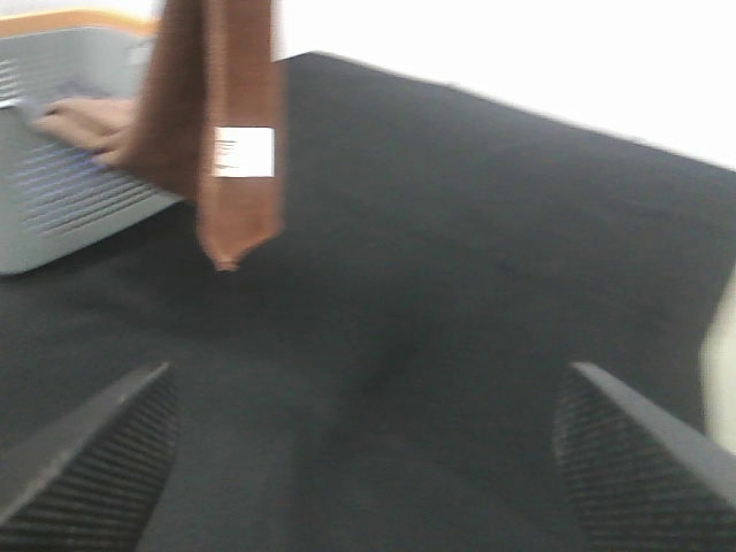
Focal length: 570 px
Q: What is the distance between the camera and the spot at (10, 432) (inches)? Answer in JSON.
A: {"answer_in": 16.2}
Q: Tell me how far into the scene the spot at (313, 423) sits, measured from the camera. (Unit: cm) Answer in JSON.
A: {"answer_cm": 44.8}
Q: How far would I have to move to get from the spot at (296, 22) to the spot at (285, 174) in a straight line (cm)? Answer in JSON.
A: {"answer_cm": 51.2}
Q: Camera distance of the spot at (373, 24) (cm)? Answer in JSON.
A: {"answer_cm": 102.6}
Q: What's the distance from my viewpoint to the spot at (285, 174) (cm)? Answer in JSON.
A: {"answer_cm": 71.3}
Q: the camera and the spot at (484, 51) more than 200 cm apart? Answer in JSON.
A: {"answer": false}
